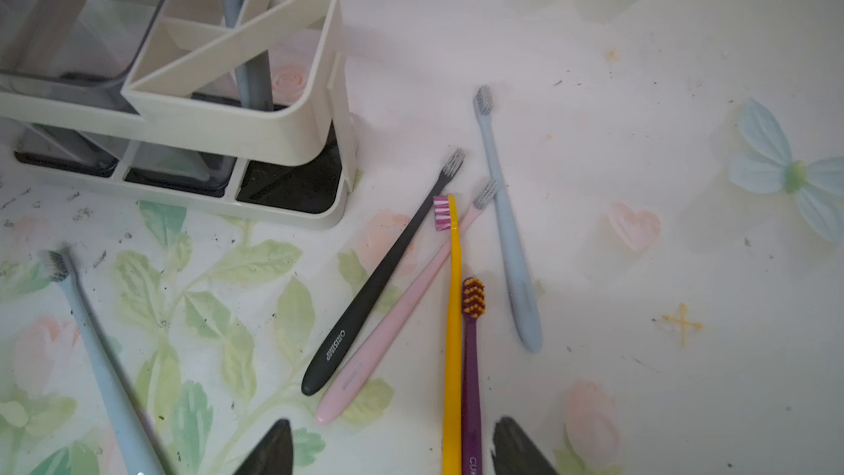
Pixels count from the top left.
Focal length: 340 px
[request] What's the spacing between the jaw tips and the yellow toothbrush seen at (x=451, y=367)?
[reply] ~11.7cm.
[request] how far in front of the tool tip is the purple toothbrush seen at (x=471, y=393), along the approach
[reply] ~8.1cm.
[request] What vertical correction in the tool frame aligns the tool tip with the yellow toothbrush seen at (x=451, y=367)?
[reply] 6.8cm down.
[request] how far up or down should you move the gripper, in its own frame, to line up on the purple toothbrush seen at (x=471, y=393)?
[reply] 8.1cm down.
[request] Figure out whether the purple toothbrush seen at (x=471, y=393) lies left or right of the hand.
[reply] Right.
